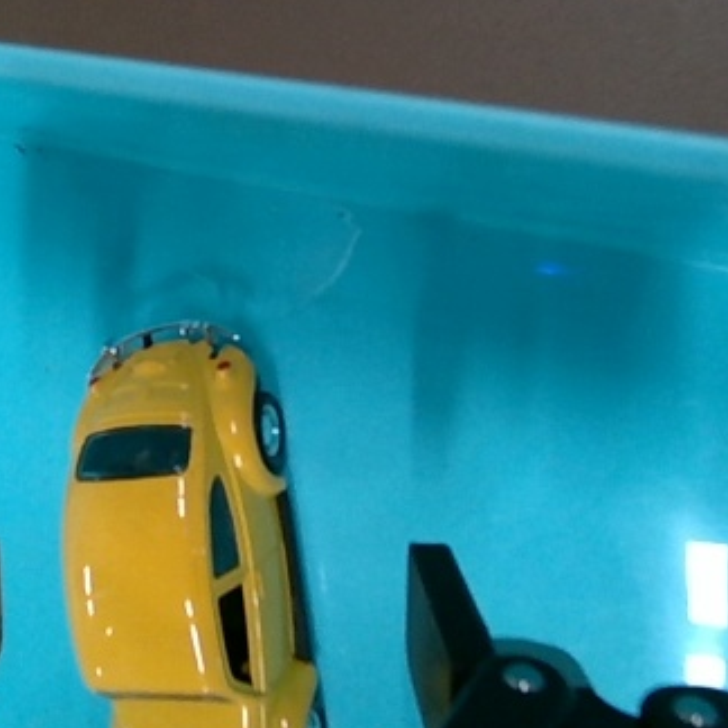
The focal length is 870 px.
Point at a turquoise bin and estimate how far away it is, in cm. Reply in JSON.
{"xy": [652, 369], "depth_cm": 18.2}
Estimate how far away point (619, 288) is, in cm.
18.4
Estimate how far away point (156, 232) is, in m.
0.220
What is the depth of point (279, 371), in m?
0.209
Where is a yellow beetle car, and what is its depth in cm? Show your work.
Position in the image: (178, 535)
Edges: (65, 582), (292, 551)
Size in the image = sqrt((292 - 65)^2 + (582 - 551)^2) = 229 px
Actual size ≈ 5.1 cm
Distance from the camera = focal length * actual size / size in the image = 870 * 5.1 / 229 = 19.4 cm
